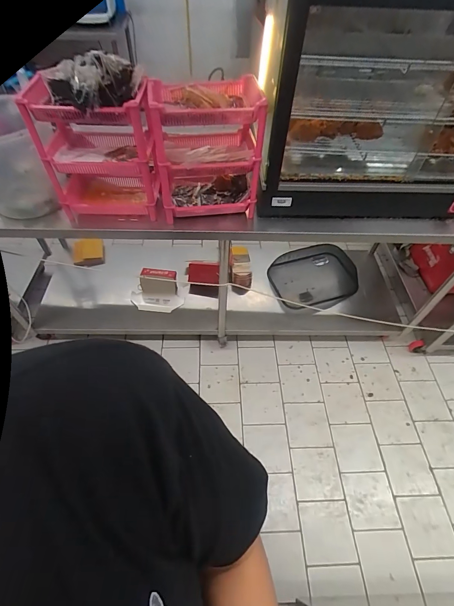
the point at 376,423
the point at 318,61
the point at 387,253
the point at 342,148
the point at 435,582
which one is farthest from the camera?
the point at 387,253

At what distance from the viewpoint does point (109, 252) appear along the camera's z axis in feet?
6.645

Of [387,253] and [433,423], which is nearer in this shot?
[433,423]

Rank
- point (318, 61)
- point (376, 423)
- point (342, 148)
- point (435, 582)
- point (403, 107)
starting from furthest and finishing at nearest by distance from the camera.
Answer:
point (376, 423), point (435, 582), point (342, 148), point (403, 107), point (318, 61)

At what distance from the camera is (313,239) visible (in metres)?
1.049

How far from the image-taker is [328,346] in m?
1.699

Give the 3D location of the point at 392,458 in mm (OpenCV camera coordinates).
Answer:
(714, 672, 1365)

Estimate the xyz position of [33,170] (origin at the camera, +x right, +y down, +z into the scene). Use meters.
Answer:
(-0.581, -0.397, 0.949)

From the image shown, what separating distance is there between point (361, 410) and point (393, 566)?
0.569 metres

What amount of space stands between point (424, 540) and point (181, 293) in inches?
58.14

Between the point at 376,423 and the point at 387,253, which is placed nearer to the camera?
the point at 376,423

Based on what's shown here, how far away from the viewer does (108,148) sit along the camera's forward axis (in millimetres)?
1042

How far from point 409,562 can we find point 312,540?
0.352 m

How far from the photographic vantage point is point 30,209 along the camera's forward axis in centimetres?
103.3

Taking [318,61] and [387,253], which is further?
[387,253]

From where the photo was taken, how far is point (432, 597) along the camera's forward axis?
3.296 ft

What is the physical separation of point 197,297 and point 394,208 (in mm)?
1018

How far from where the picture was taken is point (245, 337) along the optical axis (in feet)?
5.660

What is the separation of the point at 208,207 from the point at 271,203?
201mm

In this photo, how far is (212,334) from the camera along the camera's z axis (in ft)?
5.204

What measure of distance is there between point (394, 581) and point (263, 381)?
85.6 cm

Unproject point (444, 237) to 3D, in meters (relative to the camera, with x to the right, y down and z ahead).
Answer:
(0.713, -0.216, 1.037)

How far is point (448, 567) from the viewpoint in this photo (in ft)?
3.789
